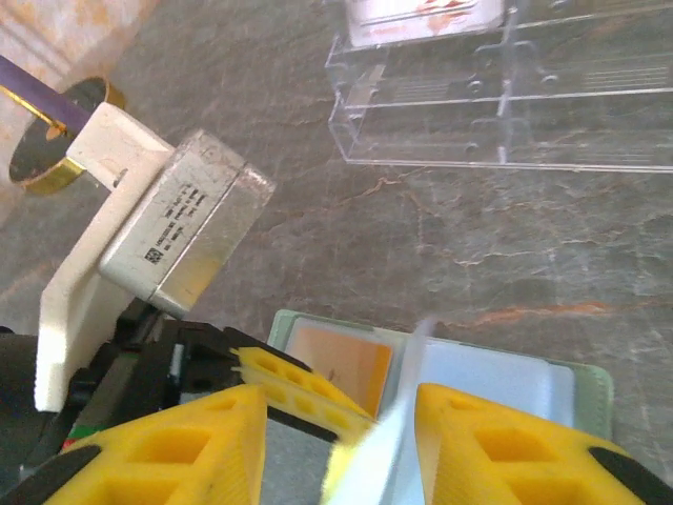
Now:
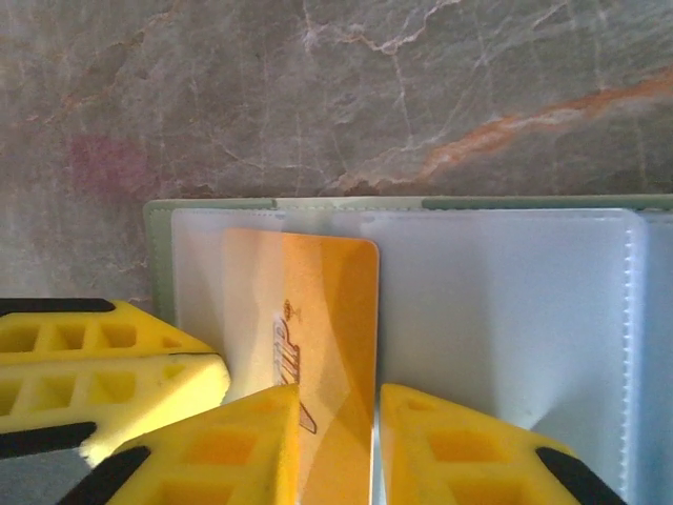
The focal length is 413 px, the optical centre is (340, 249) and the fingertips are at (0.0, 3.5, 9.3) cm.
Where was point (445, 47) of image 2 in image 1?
[492, 271]
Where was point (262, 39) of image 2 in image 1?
[390, 239]
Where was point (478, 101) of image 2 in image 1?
[506, 297]
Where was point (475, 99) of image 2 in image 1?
[504, 296]
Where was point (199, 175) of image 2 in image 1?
[326, 298]
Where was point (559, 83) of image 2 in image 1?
[542, 298]
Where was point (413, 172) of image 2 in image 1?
[470, 322]
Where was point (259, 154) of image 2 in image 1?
[374, 295]
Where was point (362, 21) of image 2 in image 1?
[451, 248]
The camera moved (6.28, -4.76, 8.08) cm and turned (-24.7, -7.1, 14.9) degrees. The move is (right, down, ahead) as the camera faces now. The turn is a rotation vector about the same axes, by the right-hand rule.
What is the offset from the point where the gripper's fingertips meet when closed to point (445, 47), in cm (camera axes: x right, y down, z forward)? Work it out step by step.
Same point in image 1: (492, 271)
Lens distortion: small
Without the rotation = (492, 271) rotated by (24.7, 7.1, -14.9) degrees = (547, 26)
Shift in x = 547 − 445 = 102 px
Pixels from centre = 547 − 340 = 207 px
Depth = (focal length × move right − pixels from centre × move ahead) / shift = (413 × 6.28 − 207 × 8.08) / 102 = (2593.64 − 1672.56) / 102 = 921.08 / 102 = 9.0 cm
Right of the camera = (x − centre x) × depth / focal length = (445 − 340) × 9.0 / 413 = 2.3 cm
Down from the camera = (y − centre y) × depth / focal length = (47 − 249) × 9.0 / 413 = -4.4 cm
From the fingertips = (right, down, depth) − fingertips = (2.3, -4.4, 9.0) − (0.0, 3.5, 9.3) = (2.3, -7.9, -0.3) cm
Between the fingers? no
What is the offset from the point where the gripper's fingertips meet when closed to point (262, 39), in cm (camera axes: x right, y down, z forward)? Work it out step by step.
Same point in image 1: (390, 239)
Lens distortion: small
Without the rotation = (390, 239) rotated by (24.7, 7.1, -14.9) degrees = (422, 23)
Shift in x = 422 − 262 = 160 px
Pixels from centre = 422 − 340 = 82 px
Depth = (focal length × move right − pixels from centre × move ahead) / shift = (413 × 6.28 − 82 × 8.08) / 160 = (2593.64 − 662.56) / 160 = 1931.08 / 160 = 12.1 cm
Right of the camera = (x − centre x) × depth / focal length = (262 − 340) × 12.1 / 413 = -2.3 cm
Down from the camera = (y − centre y) × depth / focal length = (39 − 249) × 12.1 / 413 = -6.2 cm
From the fingertips = (right, down, depth) − fingertips = (-2.3, -6.2, 12.1) − (0.0, 3.5, 9.3) = (-2.3, -9.7, 2.8) cm
Between the fingers? no
